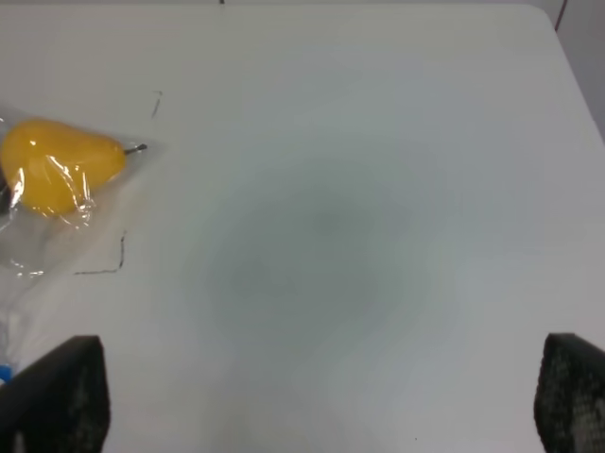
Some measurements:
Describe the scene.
A mostly bare, pale tabletop is seen from above, with dark gripper fingers at the lower left and right corners. At the left edge, a yellow item with a dark tip lies in or under clear, shiny plastic. A few thin black marks are drawn on the surface near it.

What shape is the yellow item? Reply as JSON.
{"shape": "rounded, tapering toward a dark tip"}

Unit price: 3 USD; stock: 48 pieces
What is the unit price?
3 USD

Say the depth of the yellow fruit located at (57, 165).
~43.9 cm

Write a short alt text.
A robot gripper's view of a nearly empty white table with a plastic-wrapped yellow item at the left.

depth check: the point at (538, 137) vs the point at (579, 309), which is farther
the point at (538, 137)

